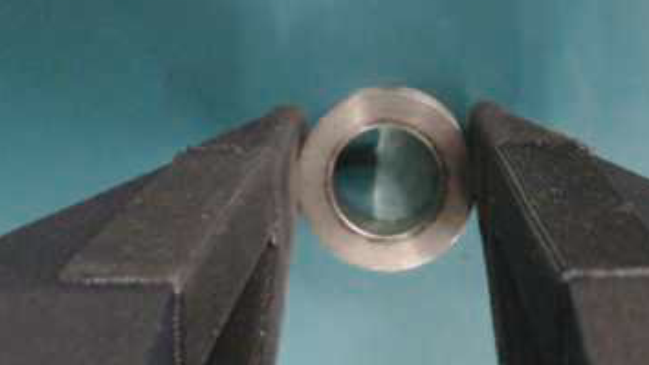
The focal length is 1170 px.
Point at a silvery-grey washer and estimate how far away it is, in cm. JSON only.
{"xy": [409, 110], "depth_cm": 15.4}
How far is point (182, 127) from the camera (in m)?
0.162
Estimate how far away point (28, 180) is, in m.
0.162
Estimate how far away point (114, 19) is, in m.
0.161
